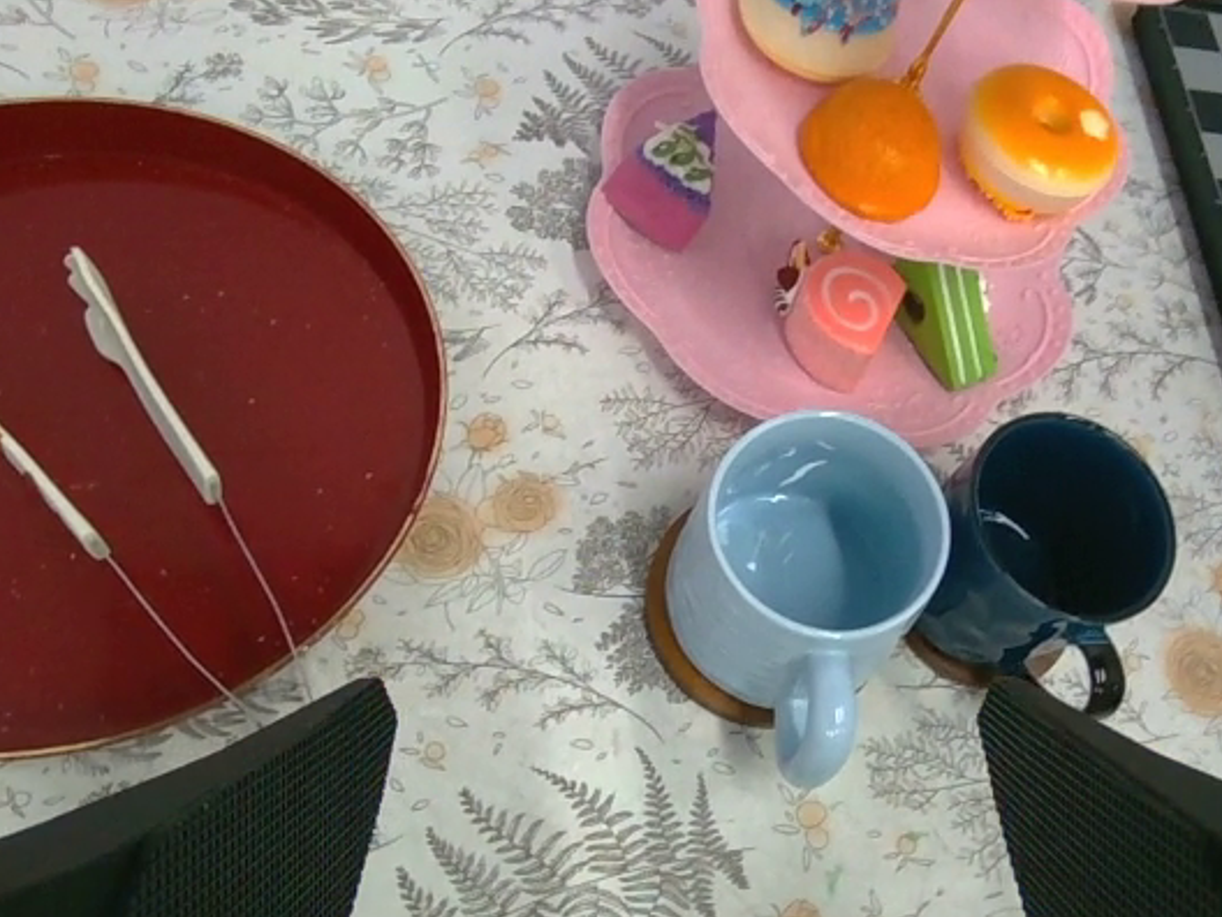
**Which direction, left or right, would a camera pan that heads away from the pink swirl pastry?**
left

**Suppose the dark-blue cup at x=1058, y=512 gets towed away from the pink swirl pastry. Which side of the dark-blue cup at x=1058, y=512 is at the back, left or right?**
left

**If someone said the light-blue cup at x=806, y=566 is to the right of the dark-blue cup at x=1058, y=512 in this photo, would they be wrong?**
yes

